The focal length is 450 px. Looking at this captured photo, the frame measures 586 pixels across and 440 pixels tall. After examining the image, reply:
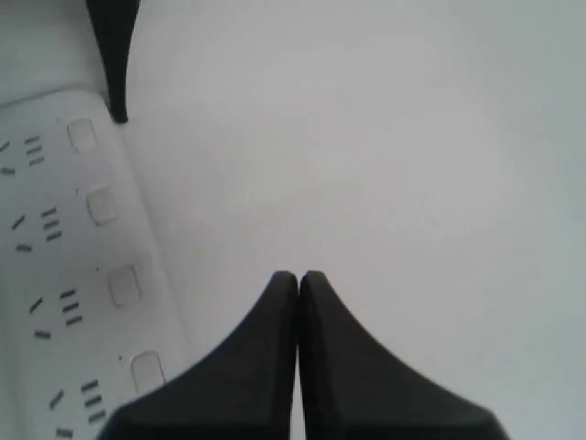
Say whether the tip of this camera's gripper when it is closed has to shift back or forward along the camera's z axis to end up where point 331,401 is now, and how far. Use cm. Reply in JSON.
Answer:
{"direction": "back", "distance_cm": 6.1}

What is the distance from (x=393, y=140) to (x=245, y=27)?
128mm

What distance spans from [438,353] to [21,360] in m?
0.20

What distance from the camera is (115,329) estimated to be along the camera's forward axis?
21.2cm

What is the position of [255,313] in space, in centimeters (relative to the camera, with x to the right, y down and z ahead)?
(-0.8, 2.3, 9.2)

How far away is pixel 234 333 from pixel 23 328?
17.3 cm

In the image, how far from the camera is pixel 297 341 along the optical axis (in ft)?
0.35

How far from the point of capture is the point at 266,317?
0.296 ft

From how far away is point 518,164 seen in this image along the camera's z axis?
0.29 meters

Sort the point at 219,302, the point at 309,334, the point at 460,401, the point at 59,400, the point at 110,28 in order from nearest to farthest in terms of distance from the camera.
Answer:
the point at 460,401, the point at 309,334, the point at 59,400, the point at 110,28, the point at 219,302

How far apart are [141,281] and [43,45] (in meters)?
0.18

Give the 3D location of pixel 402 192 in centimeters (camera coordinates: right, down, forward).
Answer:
(6.8, -0.6, 27.6)

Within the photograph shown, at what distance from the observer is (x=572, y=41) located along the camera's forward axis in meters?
0.32

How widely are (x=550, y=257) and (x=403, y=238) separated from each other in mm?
87

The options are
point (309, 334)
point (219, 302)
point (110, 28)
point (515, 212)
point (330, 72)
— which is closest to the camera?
point (309, 334)

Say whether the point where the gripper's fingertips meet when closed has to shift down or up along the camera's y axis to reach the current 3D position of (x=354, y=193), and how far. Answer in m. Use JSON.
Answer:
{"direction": "up", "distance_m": 0.038}

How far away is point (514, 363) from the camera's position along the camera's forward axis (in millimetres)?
245

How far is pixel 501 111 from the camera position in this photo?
11.84 inches

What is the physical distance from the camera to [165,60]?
0.976 ft

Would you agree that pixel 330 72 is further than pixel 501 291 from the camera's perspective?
Yes

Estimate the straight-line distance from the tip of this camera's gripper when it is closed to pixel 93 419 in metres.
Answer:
0.13

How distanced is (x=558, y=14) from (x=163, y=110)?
290 millimetres

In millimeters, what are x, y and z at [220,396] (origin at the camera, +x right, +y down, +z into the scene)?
(-10, 26, 60)

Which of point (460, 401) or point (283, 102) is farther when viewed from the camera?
point (283, 102)

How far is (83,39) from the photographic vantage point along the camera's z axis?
11.82 inches

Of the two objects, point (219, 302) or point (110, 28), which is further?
point (219, 302)

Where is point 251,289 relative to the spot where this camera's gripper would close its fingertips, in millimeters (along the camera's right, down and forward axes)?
(-24, 15, 129)
